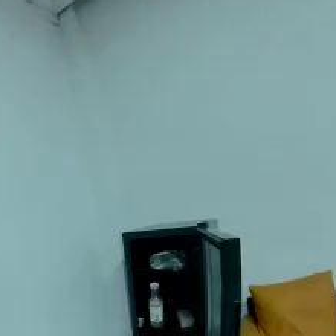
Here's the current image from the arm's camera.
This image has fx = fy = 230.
farthest of the bottle at (156,306) and point (188,93): point (188,93)
depth to point (103,96): 1.50 m
depth margin point (130,164) over point (8,84): 0.42 m
depth reading for point (26,162): 0.96 m
